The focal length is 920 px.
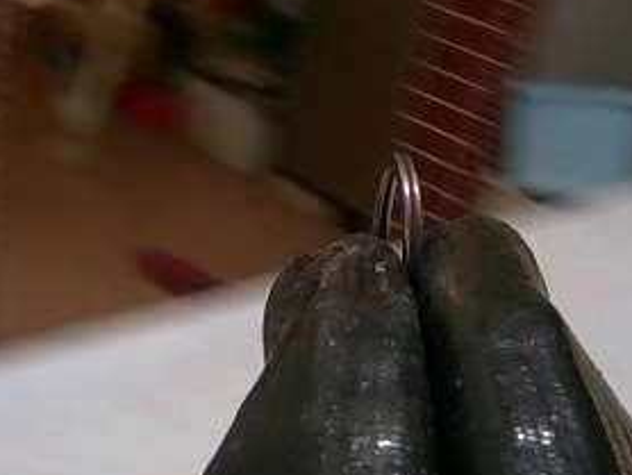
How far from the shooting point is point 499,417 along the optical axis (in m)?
0.064

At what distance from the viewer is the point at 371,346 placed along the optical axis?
0.070 meters

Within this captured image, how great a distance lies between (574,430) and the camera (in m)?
0.062

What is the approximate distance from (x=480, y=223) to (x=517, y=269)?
0.038ft

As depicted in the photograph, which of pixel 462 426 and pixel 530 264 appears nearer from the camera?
pixel 462 426

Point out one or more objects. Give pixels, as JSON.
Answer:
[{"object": "thin metal key ring", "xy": [401, 196]}]

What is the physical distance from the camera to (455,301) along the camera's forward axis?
0.077 m

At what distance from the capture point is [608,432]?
0.064m

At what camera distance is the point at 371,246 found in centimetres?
8.9

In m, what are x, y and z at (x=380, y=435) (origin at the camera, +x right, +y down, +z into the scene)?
(0.004, 0.013, 0.062)

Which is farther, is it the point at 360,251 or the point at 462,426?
the point at 360,251

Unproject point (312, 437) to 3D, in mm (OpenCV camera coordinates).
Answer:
(0, 13, 62)

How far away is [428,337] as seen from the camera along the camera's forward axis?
0.075 metres

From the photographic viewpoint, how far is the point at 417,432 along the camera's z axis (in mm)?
64
